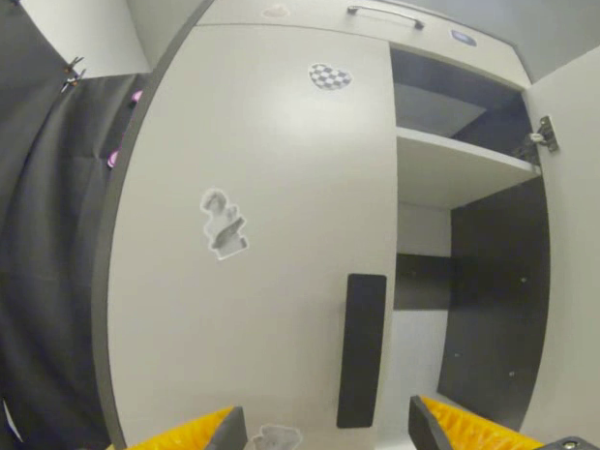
**Question:** How far apart, point to point, are the black vertical handle seen at (362,350) and pixel (462,332) (metres)? Reply in plain English.
**Answer:** It's about 0.391 m.

**Question:** How far apart, point to point, are pixel (428,147) and the white shelf seen at (459,166) (metres)? Reply in plain English.
**Answer:** It's about 0.080 m.

**Question:** How far apart, point to point, are pixel (453,334) and pixel (191,429) (metres)? Reply in plain English.
**Answer:** It's about 0.557 m.

**Question:** How far apart, point to point, are pixel (429,422) and pixel (345,166) (metres)? Reply in plain English.
**Answer:** It's about 0.243 m.

**Question:** Give the depth of pixel (357,402) relative to the camera. (in metres) Reply in plain English.
**Answer:** 0.207 m from the camera.

**Question:** Find the depth of the white shelf seen at (459,166). (in metres) Reply in plain English.
**Answer:** 0.366 m or so.

**Question:** The black vertical handle seen at (362,350) is how far from the camera (metres)? Reply in plain English.
**Answer:** It's 0.216 m away.

**Question:** What's the depth of pixel (345,166) in this frame (metres)? Reply in plain English.
**Answer:** It's roughly 0.283 m from the lens.

